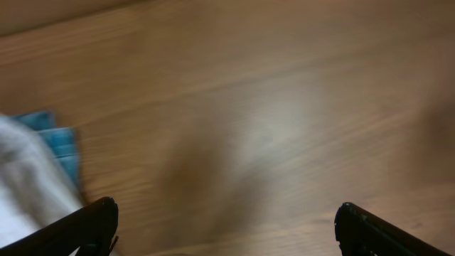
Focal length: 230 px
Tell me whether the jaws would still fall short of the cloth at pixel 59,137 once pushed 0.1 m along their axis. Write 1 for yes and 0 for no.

1

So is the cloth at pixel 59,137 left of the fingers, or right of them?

left

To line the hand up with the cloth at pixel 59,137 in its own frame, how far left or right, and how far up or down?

left 0.229 m / down 0.075 m

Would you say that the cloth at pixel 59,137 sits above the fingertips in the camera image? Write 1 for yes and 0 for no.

1

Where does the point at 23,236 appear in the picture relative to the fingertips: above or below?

below

